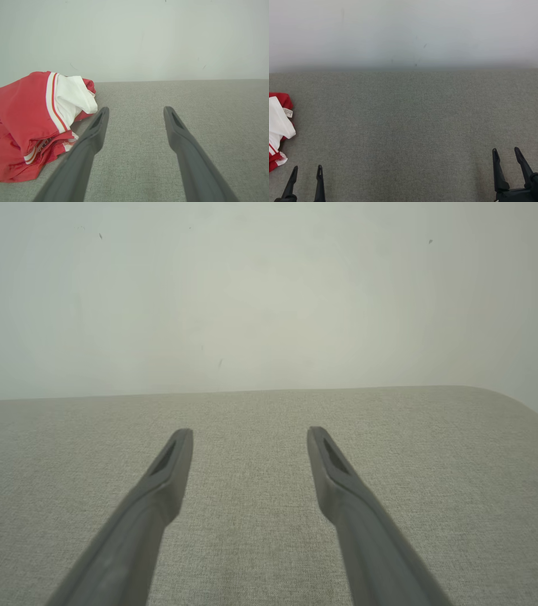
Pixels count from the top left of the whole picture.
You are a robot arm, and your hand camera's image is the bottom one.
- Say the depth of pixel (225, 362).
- ~60.0 centimetres.
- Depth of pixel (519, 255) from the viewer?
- ~49.9 centimetres.
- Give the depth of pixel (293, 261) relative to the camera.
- ~52.3 centimetres.
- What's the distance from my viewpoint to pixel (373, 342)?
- ~57.2 centimetres.
